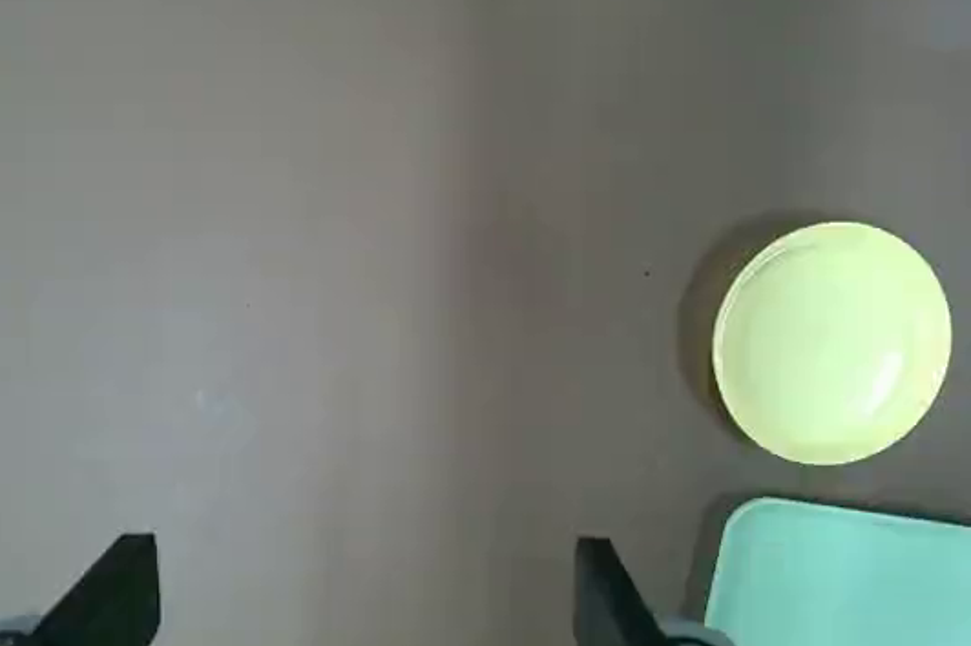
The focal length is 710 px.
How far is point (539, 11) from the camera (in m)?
0.514
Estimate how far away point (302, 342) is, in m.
0.530
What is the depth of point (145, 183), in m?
0.514
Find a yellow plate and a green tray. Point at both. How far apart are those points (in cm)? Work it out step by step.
Yellow plate: at (833, 331), depth: about 54.4 cm
Green tray: at (816, 583), depth: about 56.4 cm
Gap across the image: about 20.3 cm
Depth gap = 56.4 - 54.4 = 2.0 cm
Total distance = sqrt(gap across the image^2 + depth gap^2) = sqrt(20.3^2 + 2.0^2) = 20.4 cm
